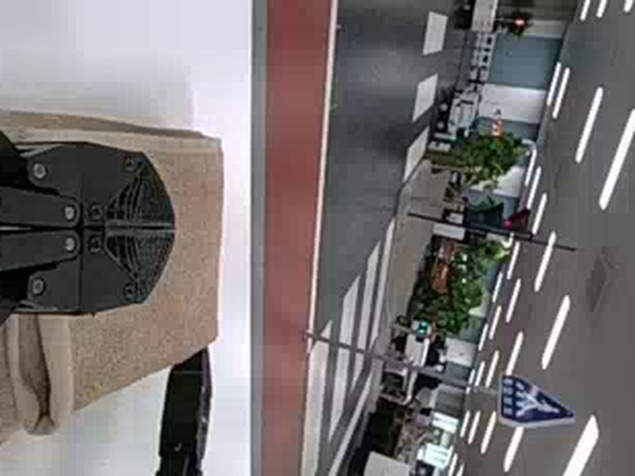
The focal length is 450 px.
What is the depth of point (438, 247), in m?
13.660
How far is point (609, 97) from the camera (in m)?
6.849
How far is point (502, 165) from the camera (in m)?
9.013
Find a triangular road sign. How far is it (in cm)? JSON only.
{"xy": [535, 403], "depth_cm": 311.7}
